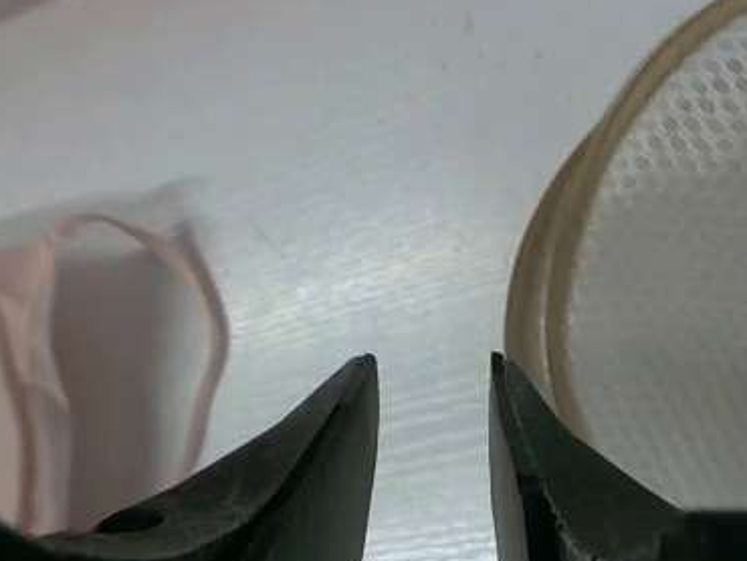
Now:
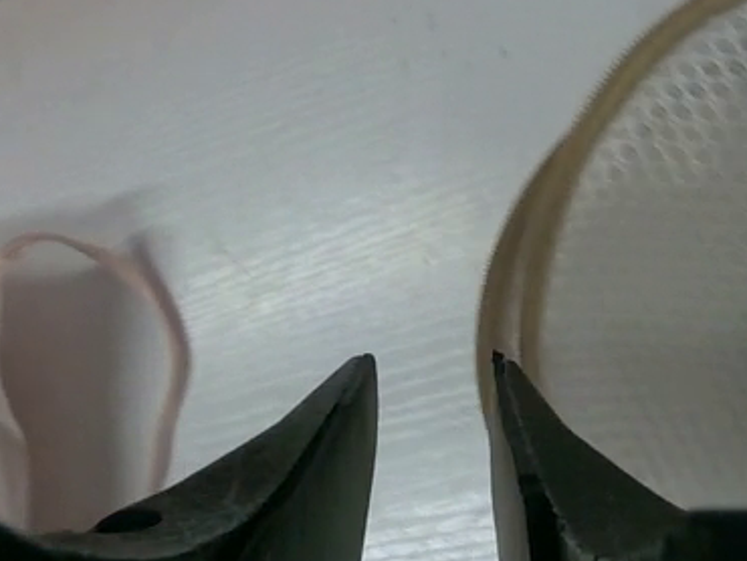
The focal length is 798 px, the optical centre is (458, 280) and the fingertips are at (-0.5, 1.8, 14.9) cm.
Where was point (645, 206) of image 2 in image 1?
[669, 194]
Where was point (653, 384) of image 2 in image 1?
[672, 365]
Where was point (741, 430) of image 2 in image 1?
out of view
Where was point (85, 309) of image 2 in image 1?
[132, 288]
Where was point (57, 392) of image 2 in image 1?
[102, 369]
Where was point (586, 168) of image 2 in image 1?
[614, 157]
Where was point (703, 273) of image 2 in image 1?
[723, 258]
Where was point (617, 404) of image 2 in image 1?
[638, 384]
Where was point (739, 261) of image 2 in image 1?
out of view
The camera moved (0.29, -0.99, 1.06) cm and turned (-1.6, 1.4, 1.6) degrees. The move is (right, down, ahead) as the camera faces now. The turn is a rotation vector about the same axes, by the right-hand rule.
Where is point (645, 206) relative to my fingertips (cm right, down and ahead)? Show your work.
Same point in image 1: (669, 194)
Lens distortion: small
Corrected for the turn = (669, 194) rotated by (1.6, -1.4, -1.6) degrees = (646, 166)
Disparity in y = 166 − 206 = -40 px
Pixels from centre = 166 − 280 = -114 px
Depth = (focal length × move down − pixels from centre × move ahead) ÷ disparity = (798 × (-0.99) − (-114) × 1.06) ÷ (-40) = (-790.02 − (-120.84)) ÷ (-40) = -669.18 ÷ (-40) = 16.7 cm
Right of the camera = (x − centre x) × depth ÷ focal length = (645 − 458) × 16.7 ÷ 798 = 3.9 cm
Down from the camera = (y − centre y) × depth ÷ focal length = (206 − 280) × 16.7 ÷ 798 = -1.5 cm
Offset = (right, down, depth) − fingertips = (3.9, -1.5, 16.7) − (-0.5, 1.8, 14.9) = (4.4, -3.3, 1.8) cm
Between the fingers? no
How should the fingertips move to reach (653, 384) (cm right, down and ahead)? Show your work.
Same point in image 1: (672, 365)
Lens distortion: small
Corrected for the turn = (672, 365) rotated by (1.6, -1.4, -1.6) degrees = (653, 336)
Disparity in y = 336 − 384 = -48 px
Pixels from centre = 336 − 280 = 56 px
Depth = (focal length × move down − pixels from centre × move ahead) ÷ disparity = (798 × (-0.99) − 56 × 1.06) ÷ (-48) = (-790.02 − 59.36) ÷ (-48) = -849.38 ÷ (-48) = 17.7 cm
Right of the camera = (x − centre x) × depth ÷ focal length = (653 − 458) × 17.7 ÷ 798 = 4.3 cm
Down from the camera = (y − centre y) × depth ÷ focal length = (384 − 280) × 17.7 ÷ 798 = 2.3 cm
Offset = (right, down, depth) − fingertips = (4.3, 2.3, 17.7) − (-0.5, 1.8, 14.9) = (4.8, 0.5, 2.8) cm
Between the fingers? no
